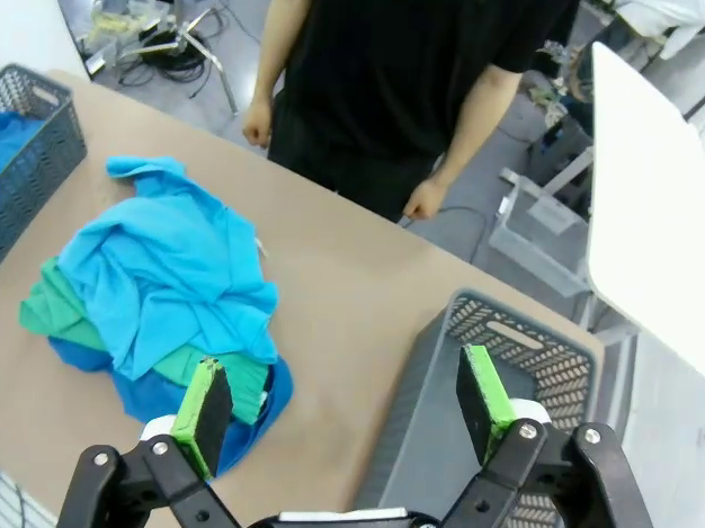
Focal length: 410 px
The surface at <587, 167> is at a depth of 175.7 centimeters.
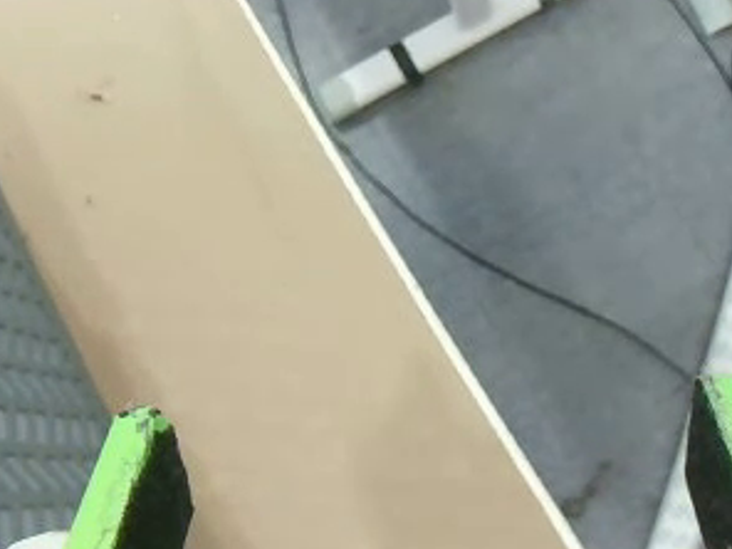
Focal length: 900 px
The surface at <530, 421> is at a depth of 116.4 centimeters.
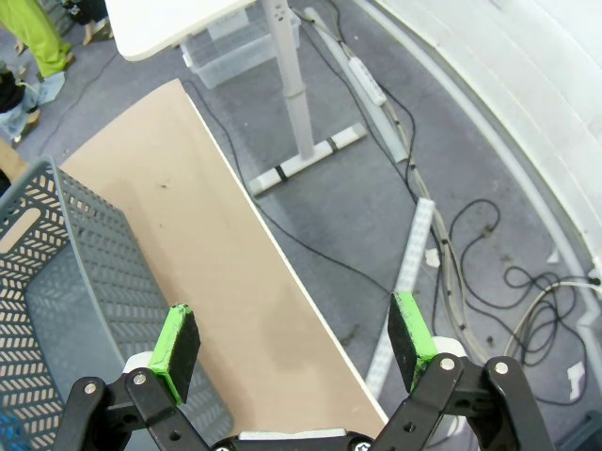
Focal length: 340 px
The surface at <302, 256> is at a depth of 122.1 centimeters.
